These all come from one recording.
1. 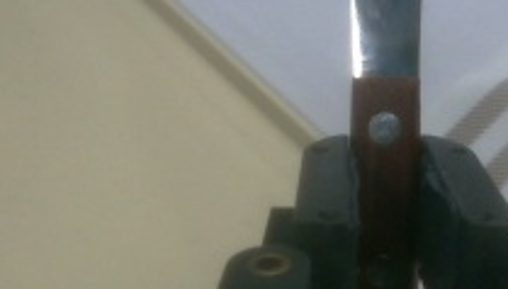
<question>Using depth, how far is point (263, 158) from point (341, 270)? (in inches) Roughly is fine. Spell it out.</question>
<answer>six inches</answer>
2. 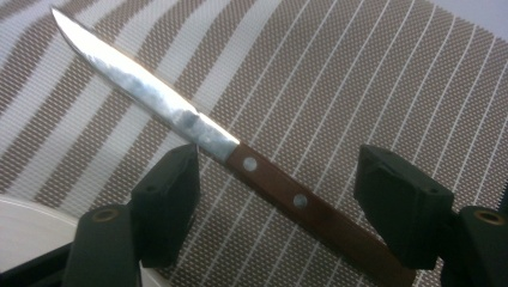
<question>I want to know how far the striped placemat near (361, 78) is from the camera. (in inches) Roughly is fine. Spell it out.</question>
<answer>six inches</answer>
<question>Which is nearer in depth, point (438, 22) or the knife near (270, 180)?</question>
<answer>the knife near (270, 180)</answer>
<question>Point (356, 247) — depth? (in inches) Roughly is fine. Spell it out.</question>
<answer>four inches</answer>
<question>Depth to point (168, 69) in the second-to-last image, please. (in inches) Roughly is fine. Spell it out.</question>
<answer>ten inches</answer>
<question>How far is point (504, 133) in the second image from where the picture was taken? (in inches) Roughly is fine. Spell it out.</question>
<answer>six inches</answer>
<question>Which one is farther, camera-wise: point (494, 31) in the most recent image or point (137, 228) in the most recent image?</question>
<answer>point (494, 31) in the most recent image</answer>
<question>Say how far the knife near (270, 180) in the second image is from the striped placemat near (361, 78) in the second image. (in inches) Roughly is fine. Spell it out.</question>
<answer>three inches</answer>
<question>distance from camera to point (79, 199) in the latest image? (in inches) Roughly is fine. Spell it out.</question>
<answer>five inches</answer>
